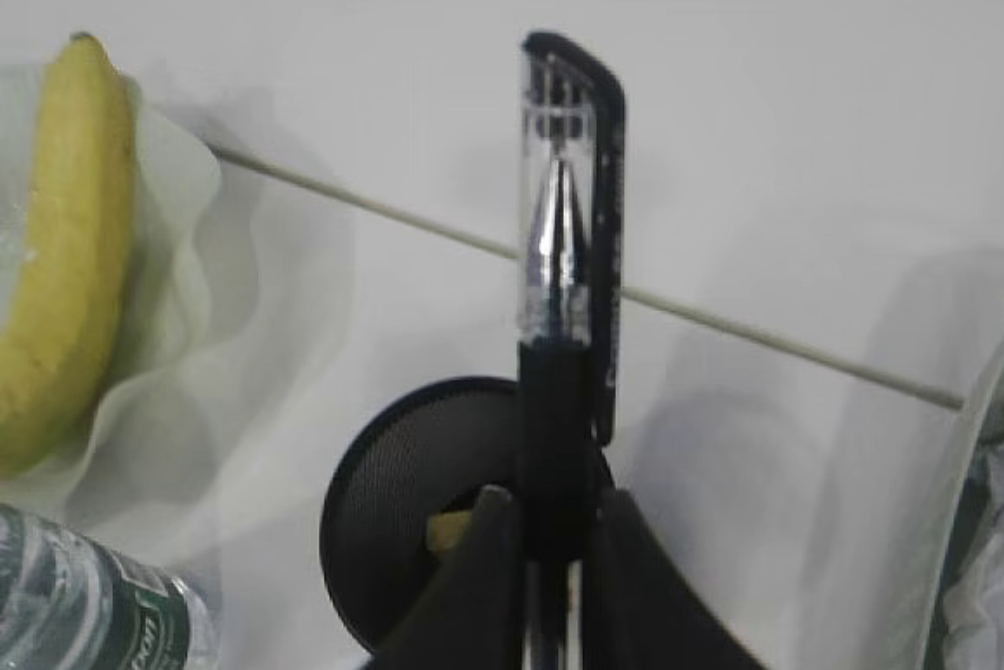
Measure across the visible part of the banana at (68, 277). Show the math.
True span ≈ 18.0 cm
Endpoints: (36, 463), (107, 54)
Span in pixels = √((107 − 36)² + (463 − 54)²) = 415 px
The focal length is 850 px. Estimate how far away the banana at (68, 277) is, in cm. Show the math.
Depth = focal length × true span / span in pixels = 850 × 18.0 / 415 = 36.9 cm
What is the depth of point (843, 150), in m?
0.401
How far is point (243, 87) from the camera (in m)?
0.455
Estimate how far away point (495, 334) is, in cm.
37.6
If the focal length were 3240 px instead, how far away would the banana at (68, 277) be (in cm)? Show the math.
Depth = focal length × true span / span in pixels = 3240 × 18.0 / 415 = 140.5 cm
